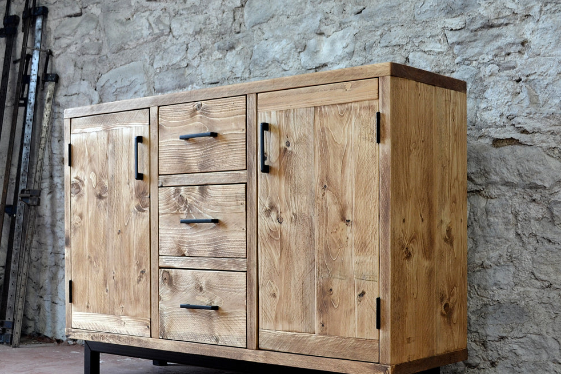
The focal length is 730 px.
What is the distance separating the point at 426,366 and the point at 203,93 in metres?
1.37

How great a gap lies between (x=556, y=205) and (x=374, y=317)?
0.90 meters

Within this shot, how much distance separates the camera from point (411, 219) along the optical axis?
256cm

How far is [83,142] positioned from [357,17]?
1.39m

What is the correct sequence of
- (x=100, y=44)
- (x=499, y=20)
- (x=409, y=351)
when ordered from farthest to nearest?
(x=100, y=44)
(x=499, y=20)
(x=409, y=351)

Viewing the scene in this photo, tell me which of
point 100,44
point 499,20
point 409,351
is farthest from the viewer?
point 100,44

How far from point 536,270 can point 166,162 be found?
5.11 ft

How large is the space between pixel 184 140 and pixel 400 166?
3.18ft

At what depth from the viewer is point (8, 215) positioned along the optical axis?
4.68 meters

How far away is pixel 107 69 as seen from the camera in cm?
432

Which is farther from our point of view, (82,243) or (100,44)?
(100,44)

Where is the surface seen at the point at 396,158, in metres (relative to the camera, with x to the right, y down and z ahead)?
(0.39, -0.10, 2.49)

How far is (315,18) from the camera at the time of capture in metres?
3.51

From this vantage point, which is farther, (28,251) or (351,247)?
(28,251)

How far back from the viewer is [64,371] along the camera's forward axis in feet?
11.5

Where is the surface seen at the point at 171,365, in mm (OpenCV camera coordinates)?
(-560, 911, 3686)

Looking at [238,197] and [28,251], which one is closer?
[238,197]

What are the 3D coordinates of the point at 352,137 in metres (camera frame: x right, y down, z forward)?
(0.25, -0.17, 2.56)

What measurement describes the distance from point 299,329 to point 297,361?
118 millimetres

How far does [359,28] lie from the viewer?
336cm

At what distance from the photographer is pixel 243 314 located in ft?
9.19

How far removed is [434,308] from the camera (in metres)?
2.66

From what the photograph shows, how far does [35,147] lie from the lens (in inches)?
177
